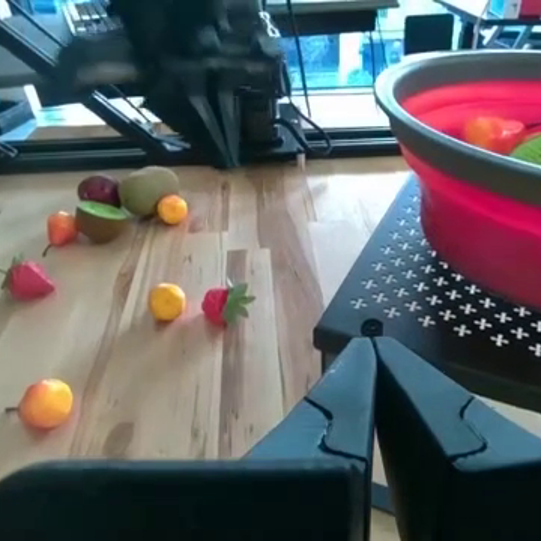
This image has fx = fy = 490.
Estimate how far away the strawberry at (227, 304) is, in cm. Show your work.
Physical span: about 4.4 cm
Opposite edges: (203, 310), (255, 298)
Span in the image = sqrt((255 - 203)^2 + (310 - 298)^2) = 53 px
Distance from the camera = focal length * physical span / span in the image = 490 * 4.4 / 53 = 40.7 cm
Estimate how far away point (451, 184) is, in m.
0.187
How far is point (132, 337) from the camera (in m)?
0.400
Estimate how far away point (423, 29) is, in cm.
327.5
